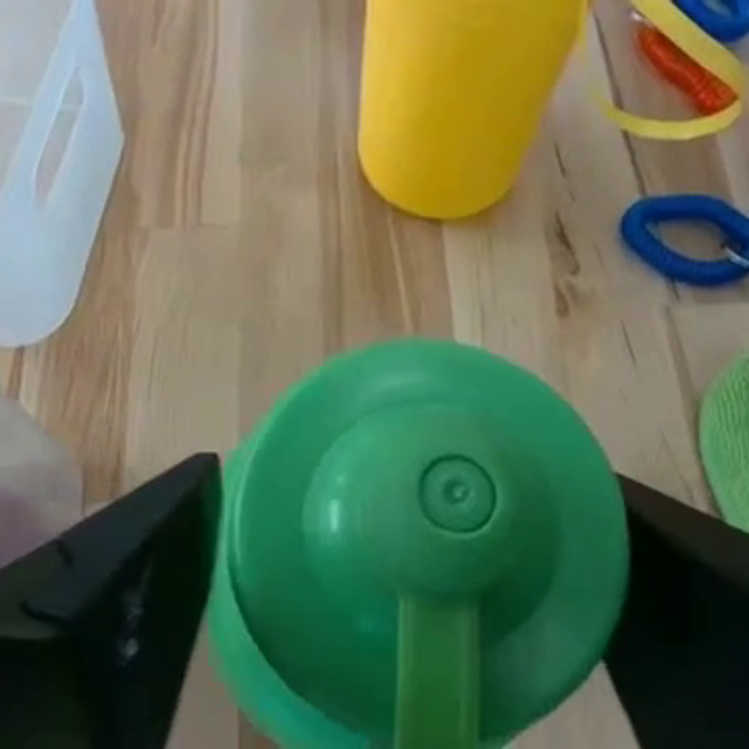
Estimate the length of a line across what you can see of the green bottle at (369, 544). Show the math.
Actual size ≈ 4.7 cm
Edges: (219, 544), (627, 544)
Apparent size = 627 - 219 = 408 px
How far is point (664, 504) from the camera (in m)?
0.086
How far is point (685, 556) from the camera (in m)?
0.074
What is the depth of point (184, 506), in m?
0.087
